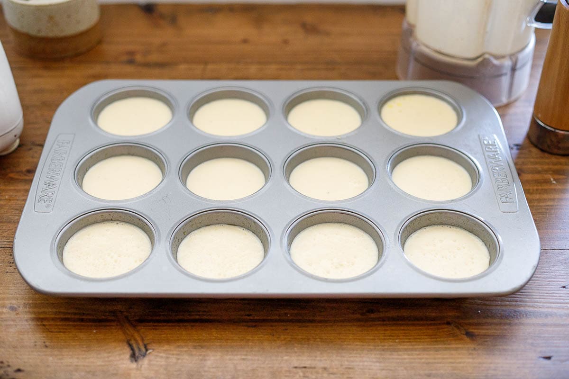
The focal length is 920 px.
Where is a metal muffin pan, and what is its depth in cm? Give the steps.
Location: (276, 195)
Opposite edges: (29, 191), (523, 195)
Apparent span = sqrt((523 - 29)^2 + (195 - 191)^2) = 494 px
Actual span ≈ 39.5 cm
Depth = focal length * actual span / apparent span = 920 * 39.5 / 494 = 73.6 cm
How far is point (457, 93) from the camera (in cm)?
83.4
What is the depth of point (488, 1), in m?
0.79
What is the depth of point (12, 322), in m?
0.69
